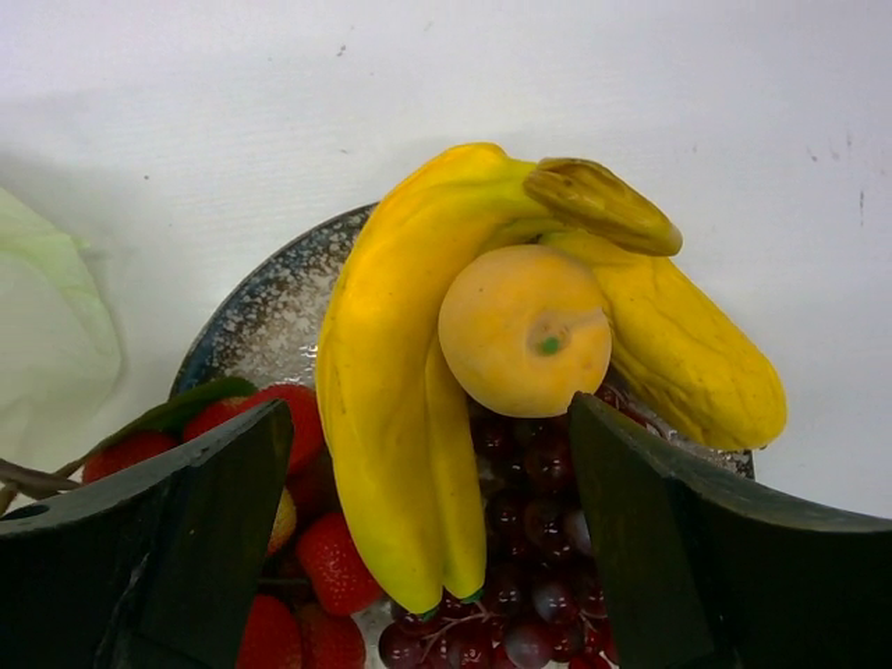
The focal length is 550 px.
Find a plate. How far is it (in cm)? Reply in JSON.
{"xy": [272, 314], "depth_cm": 25.8}
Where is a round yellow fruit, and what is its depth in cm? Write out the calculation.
Position in the image: (523, 328)
Edge pixels: (438, 331), (611, 331)
Span in the image = 611 - 438 = 173 px
Physical span ≈ 6.0 cm
Distance = focal length · physical span / span in the image = 550 · 6.0 / 173 = 19.1 cm
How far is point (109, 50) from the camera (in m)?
0.278
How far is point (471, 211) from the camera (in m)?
0.195
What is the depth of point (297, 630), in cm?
20.0
